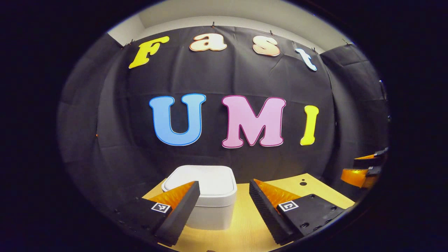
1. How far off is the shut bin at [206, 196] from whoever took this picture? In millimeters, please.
Around 227 mm.
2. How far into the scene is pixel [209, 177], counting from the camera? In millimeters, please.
Somewhere near 323 mm.
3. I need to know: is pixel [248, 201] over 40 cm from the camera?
yes
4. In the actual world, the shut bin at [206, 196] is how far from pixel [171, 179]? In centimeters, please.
Roughly 13.1 cm.
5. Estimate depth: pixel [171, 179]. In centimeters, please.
It's roughly 28.4 cm from the lens.
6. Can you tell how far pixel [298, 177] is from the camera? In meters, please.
I'd say 0.666 m.
